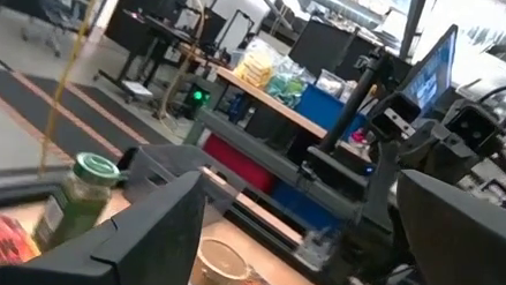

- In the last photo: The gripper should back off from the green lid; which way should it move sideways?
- right
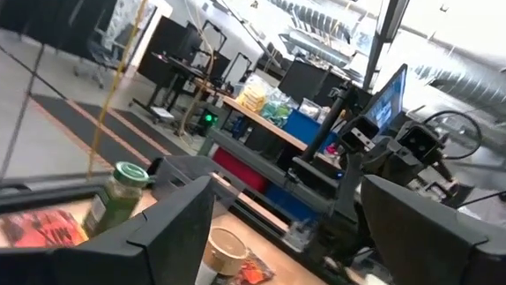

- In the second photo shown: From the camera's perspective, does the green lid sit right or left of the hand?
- left
